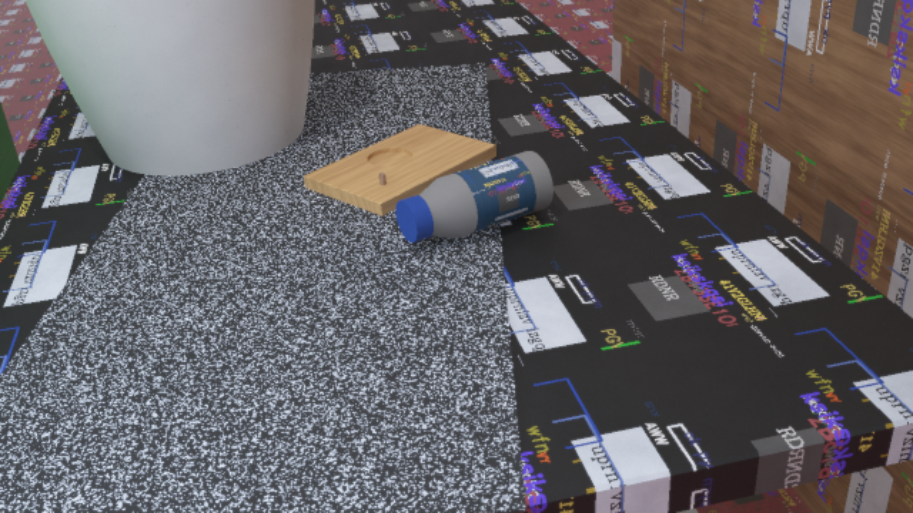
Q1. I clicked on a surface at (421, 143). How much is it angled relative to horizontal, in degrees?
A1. Roughly 0 deg.

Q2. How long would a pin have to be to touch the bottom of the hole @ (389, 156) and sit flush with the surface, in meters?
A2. Roughly 0.004m.

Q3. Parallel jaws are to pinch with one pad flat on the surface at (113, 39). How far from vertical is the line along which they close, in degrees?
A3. Roughly 81 deg.

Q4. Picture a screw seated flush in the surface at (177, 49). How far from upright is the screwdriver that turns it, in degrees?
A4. Roughly 80 deg.

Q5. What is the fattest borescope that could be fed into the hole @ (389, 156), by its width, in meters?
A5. Roughly 0.038m.

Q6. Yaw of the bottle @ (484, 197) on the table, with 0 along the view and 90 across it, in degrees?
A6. Roughly 61 deg.

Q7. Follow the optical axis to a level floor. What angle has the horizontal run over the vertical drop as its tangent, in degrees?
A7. Roughly 61 deg.

